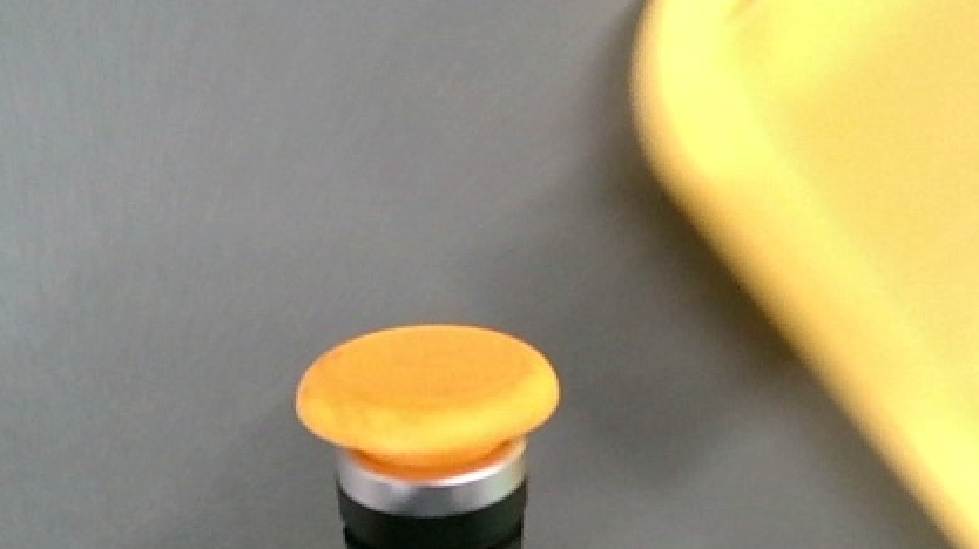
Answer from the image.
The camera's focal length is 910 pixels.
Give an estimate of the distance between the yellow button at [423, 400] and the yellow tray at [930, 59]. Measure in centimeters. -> I'd say 15.3cm.
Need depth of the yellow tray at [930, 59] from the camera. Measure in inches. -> Maybe 8.2in.
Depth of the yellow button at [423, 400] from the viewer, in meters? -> 0.130m from the camera.
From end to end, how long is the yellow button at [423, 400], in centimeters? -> Around 3.8cm, longest side.
